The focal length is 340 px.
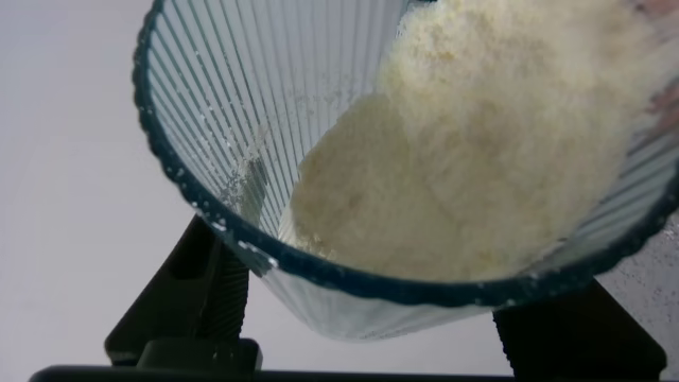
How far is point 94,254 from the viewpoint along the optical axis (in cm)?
37.1

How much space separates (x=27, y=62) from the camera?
353mm

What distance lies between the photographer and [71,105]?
354 millimetres

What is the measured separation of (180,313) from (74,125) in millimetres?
385

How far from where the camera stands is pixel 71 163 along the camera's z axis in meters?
0.361

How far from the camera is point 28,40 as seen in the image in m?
0.351

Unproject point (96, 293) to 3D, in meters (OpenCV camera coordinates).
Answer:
(-0.262, 0.114, 0.375)

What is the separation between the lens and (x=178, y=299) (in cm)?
7.3

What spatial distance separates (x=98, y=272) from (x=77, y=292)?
34mm

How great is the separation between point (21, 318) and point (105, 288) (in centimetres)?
10.7

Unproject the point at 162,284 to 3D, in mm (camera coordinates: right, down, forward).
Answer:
(-37, 21, 75)

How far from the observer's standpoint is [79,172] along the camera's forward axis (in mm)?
362

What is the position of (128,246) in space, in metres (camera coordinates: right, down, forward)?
(-0.221, 0.062, 0.370)

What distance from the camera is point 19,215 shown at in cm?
37.0

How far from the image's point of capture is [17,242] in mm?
373
